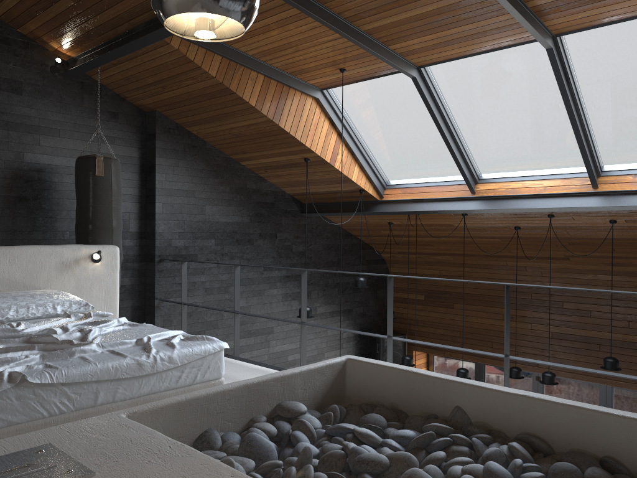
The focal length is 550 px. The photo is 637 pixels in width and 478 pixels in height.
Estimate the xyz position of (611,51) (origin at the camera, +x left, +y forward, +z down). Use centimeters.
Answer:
(-241, 455, -153)

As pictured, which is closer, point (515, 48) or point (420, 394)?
point (420, 394)

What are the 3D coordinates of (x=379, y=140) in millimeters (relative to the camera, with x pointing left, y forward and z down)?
(-745, 6712, -1178)

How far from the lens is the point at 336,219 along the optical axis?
27.8ft

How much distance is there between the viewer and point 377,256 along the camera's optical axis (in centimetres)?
952

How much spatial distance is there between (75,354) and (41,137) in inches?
149

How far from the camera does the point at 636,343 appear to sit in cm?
714

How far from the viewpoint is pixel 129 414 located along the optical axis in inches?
77.6

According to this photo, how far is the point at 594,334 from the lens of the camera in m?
7.49

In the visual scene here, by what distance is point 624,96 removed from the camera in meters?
4.80

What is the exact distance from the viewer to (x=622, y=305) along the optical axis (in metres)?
7.26

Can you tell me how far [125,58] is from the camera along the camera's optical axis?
5394mm

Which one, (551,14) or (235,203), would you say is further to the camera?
(235,203)

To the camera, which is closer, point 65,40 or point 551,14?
point 551,14

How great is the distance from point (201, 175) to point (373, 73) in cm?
248

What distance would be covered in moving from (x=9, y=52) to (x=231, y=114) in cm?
221

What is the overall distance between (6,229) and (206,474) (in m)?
4.81

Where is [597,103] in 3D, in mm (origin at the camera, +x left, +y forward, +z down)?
(-2515, 4973, -1209)

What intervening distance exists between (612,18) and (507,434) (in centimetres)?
347

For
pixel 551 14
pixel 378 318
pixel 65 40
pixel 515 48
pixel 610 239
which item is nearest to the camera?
pixel 551 14

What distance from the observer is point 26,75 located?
5486 millimetres

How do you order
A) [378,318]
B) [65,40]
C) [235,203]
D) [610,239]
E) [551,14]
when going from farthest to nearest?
[378,318], [235,203], [610,239], [65,40], [551,14]

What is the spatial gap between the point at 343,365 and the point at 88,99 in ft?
15.1
